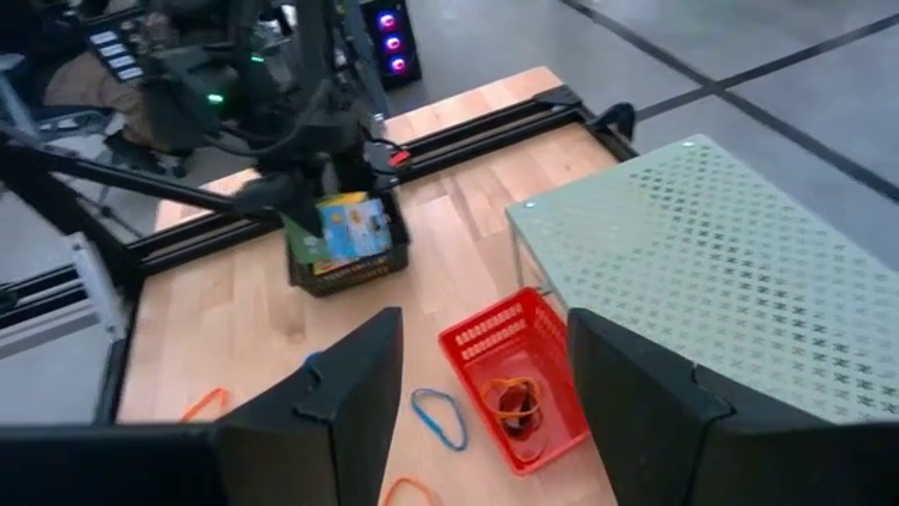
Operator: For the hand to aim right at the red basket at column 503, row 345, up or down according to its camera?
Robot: down
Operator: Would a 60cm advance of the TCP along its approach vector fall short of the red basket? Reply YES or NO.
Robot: NO
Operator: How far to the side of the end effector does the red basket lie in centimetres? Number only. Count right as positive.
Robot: 4.8
